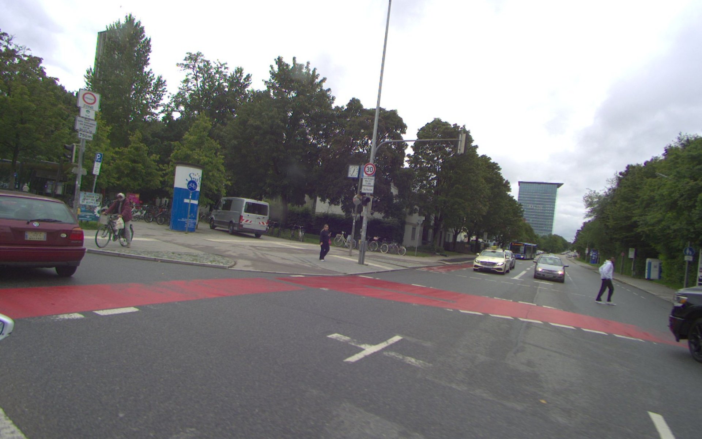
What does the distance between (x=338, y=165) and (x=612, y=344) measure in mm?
24888

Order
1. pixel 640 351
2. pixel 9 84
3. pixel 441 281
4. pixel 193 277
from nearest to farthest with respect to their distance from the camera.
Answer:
pixel 640 351
pixel 193 277
pixel 441 281
pixel 9 84

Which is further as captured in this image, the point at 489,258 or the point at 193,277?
the point at 489,258

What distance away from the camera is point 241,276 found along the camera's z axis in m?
9.36

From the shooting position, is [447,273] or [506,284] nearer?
[506,284]

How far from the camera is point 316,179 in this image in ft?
102

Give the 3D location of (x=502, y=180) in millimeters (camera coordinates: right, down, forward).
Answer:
(21306, -6747, 51360)

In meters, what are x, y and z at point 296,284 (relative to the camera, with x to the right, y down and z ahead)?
(-1.45, 1.36, 9.30)

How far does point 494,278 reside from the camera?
18.6 metres

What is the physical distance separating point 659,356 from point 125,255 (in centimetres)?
1255

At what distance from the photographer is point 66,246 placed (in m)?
5.77

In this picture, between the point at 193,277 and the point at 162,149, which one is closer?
the point at 193,277

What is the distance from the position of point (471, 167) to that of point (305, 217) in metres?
18.8

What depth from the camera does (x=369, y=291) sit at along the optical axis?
9.71 metres

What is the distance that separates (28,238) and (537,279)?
21910mm

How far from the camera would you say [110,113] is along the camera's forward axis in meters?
41.0

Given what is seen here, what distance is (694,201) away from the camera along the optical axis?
63.8ft

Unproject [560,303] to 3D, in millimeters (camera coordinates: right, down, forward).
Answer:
(6828, 2347, 11867)

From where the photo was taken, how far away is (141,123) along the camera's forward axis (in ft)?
134

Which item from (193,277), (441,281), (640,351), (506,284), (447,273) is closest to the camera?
(640,351)

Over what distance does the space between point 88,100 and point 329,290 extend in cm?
1040

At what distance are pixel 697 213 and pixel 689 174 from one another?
3.85 m

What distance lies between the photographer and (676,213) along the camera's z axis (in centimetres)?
2360
